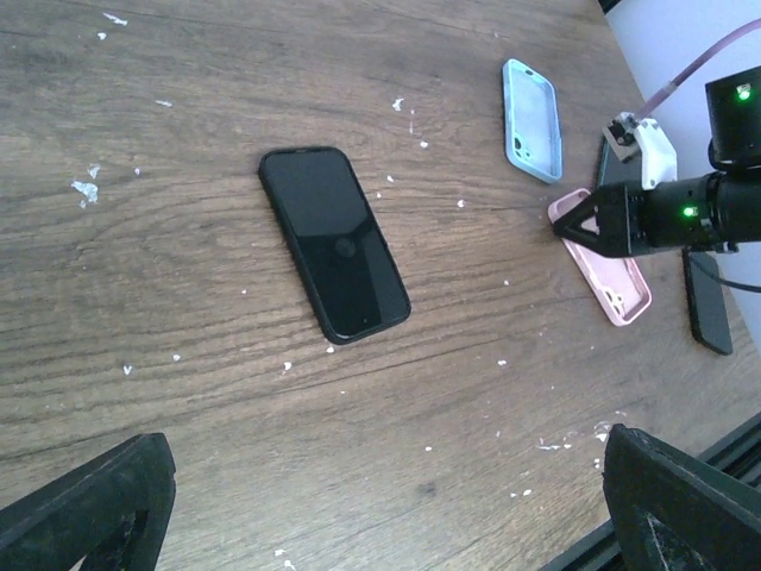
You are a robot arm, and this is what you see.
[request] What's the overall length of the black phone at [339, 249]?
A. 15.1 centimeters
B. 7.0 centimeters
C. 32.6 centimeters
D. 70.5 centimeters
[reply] A. 15.1 centimeters
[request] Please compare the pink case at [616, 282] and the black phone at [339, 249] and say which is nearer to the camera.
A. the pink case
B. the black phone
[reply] B. the black phone
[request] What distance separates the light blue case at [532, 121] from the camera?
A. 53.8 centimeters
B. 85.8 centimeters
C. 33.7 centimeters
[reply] A. 53.8 centimeters
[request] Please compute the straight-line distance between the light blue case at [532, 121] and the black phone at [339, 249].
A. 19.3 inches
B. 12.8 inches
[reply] B. 12.8 inches
